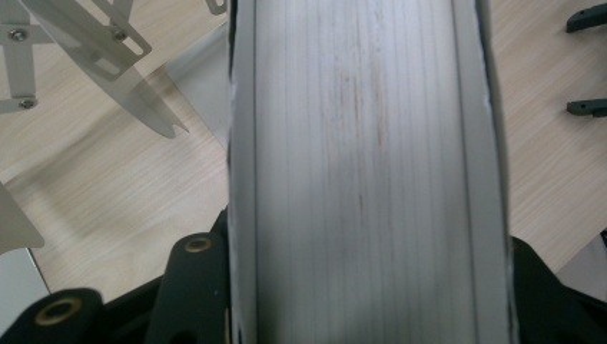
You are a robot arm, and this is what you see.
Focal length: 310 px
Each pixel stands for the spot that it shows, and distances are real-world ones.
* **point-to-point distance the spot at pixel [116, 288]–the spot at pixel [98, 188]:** 0.088 m.
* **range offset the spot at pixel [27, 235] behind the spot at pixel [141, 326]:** 0.168 m.
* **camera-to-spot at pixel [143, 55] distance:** 0.262 m.
